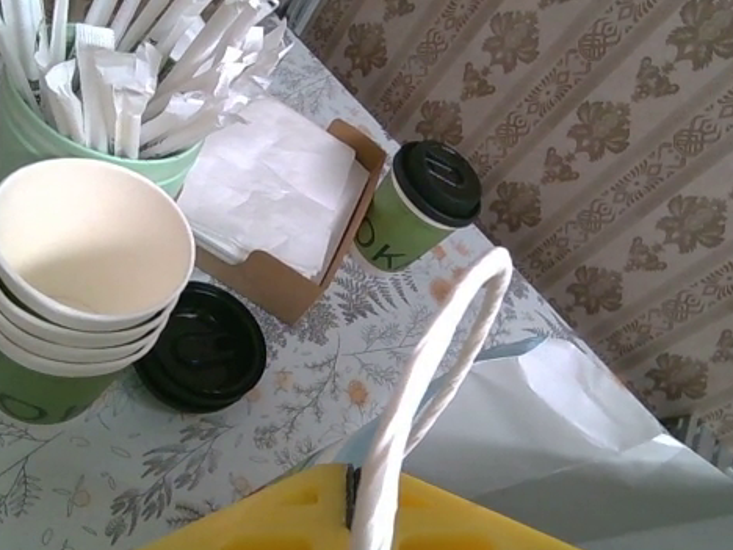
For the white handle seen at column 373, row 527 versus the black lid seen at column 436, row 177, the deeper object is the black lid.
Edge to edge, the black lid seen at column 436, row 177 spans 3.4 in.
The segment joining the black lid seen at column 436, row 177 and the white handle seen at column 373, row 527 has a length of 18.0 in.
